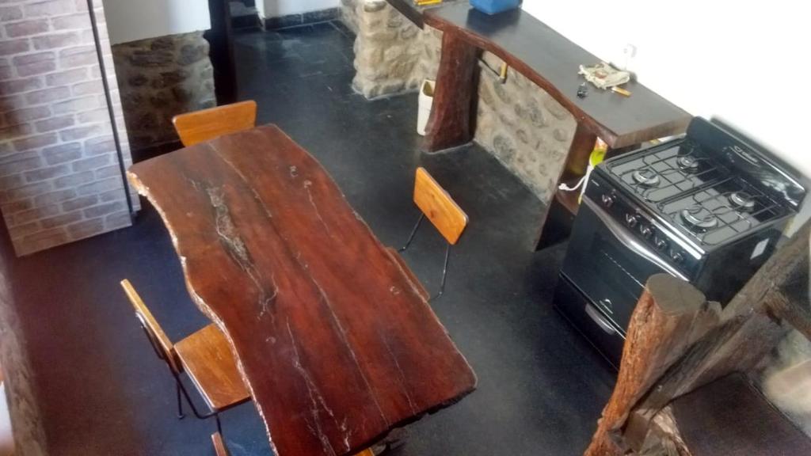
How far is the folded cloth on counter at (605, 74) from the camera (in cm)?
308.4
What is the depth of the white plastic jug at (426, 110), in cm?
427.3
